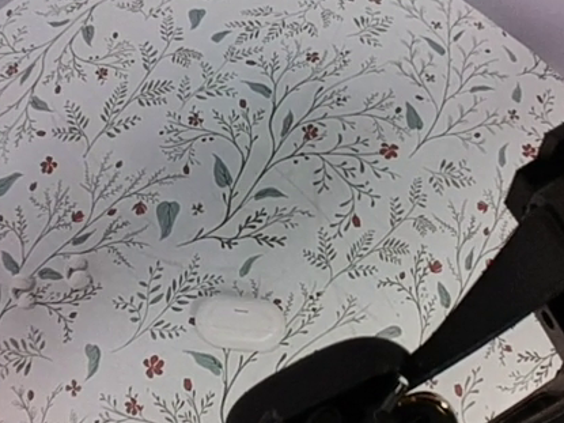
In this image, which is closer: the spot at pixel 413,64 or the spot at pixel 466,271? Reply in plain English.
The closer one is the spot at pixel 466,271.
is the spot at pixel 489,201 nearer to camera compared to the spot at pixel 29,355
No
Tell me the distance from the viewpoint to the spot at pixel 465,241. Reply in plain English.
The depth is 39.5cm.
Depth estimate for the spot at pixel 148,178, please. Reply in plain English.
Its depth is about 38.9cm.
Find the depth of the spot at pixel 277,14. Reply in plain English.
Approximately 47.3cm.
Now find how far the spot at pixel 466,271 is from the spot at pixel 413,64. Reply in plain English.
The distance is about 22.7cm.
